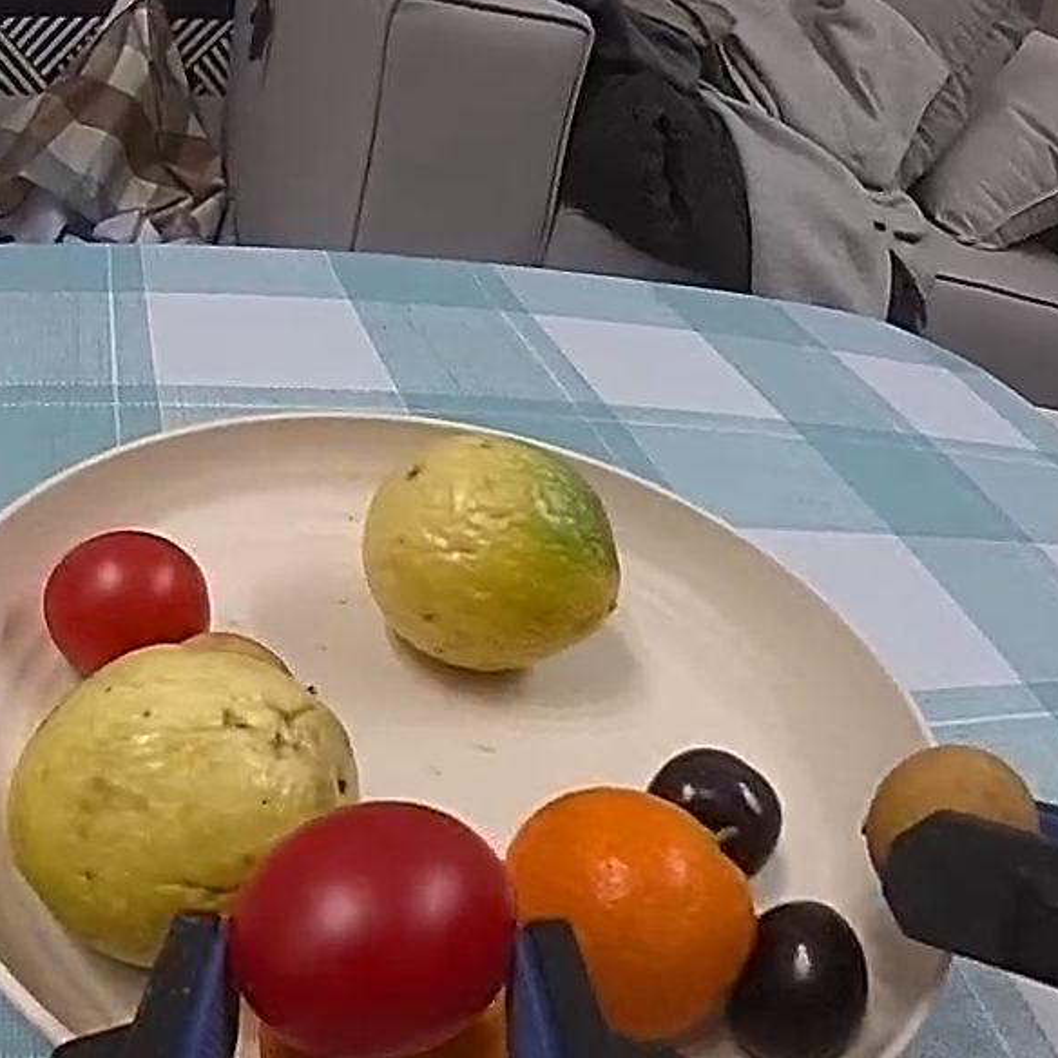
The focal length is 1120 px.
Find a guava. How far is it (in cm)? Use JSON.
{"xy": [176, 801], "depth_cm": 13.9}
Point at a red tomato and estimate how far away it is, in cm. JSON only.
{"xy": [375, 928], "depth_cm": 10.9}
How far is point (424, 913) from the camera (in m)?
0.110
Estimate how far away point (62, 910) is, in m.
0.146
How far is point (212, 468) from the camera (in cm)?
25.8
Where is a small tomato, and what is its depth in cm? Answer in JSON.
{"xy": [125, 596], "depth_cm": 19.7}
